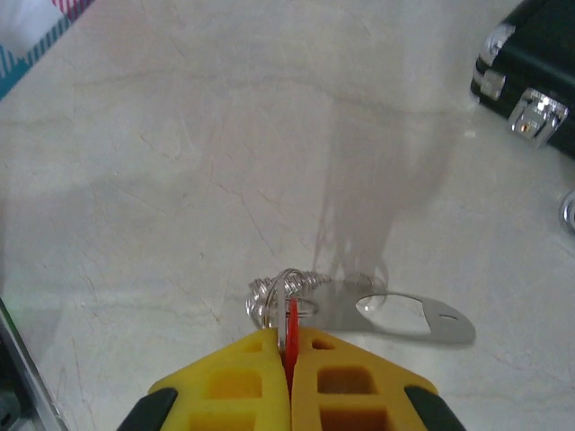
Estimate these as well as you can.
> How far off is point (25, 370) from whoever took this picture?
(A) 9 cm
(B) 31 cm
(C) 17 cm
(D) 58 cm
B
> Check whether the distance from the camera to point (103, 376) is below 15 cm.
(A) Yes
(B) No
B
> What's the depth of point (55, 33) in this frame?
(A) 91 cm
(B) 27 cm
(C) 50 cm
C
